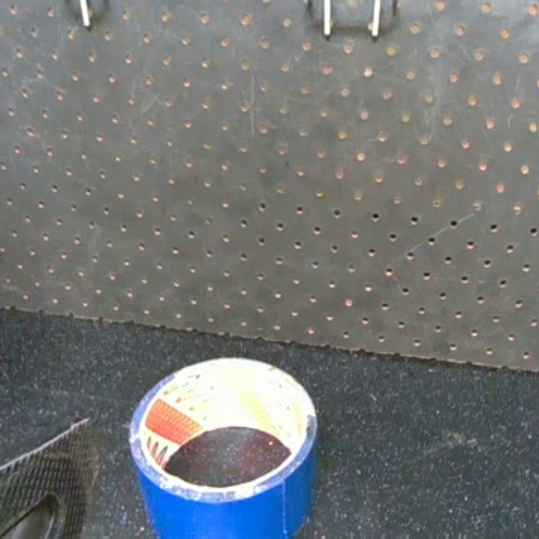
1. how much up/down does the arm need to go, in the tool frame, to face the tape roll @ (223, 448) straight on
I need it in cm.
Down 15.0 cm
